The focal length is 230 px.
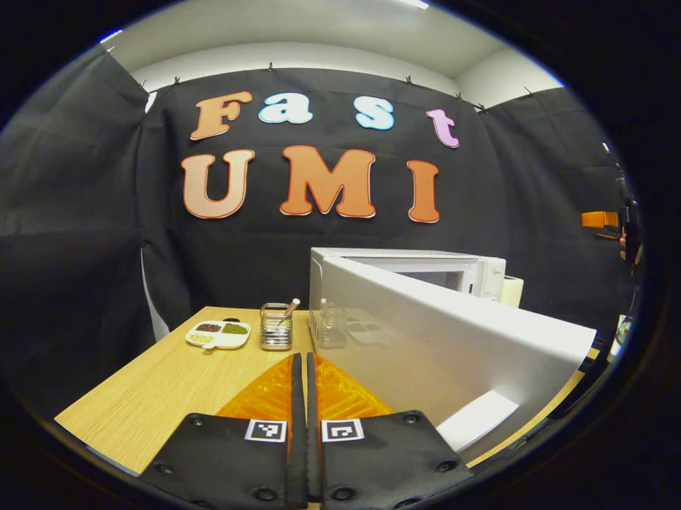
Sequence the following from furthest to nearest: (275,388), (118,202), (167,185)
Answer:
1. (167,185)
2. (118,202)
3. (275,388)

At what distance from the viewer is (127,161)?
0.531 m

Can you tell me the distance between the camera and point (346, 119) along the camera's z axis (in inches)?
31.39

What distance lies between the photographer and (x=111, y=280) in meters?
0.477

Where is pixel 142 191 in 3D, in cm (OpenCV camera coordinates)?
(-79.7, -31.4, 63.4)

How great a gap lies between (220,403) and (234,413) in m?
0.273

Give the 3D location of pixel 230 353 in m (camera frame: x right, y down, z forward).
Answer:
(-0.229, 0.246, 0.404)

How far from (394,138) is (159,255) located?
115.0cm

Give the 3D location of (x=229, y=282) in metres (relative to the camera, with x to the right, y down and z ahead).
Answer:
(-0.418, 0.119, 0.780)

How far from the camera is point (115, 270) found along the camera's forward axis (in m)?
0.502

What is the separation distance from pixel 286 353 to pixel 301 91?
1.135 m

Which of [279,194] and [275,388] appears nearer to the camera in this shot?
[275,388]

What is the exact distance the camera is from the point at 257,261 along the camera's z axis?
2.577 feet

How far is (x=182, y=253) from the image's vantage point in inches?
29.87

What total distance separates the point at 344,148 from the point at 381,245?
1.478 ft

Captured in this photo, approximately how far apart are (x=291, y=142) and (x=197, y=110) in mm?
512

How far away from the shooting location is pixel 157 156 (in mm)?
653

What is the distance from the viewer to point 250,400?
82 millimetres

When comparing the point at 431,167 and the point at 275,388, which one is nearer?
the point at 275,388

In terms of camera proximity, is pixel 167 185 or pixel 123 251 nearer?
pixel 123 251

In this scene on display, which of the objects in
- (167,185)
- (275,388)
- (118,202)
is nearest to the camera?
(275,388)

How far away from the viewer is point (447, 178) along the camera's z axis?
88.7 cm

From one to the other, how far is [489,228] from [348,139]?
31.63 inches
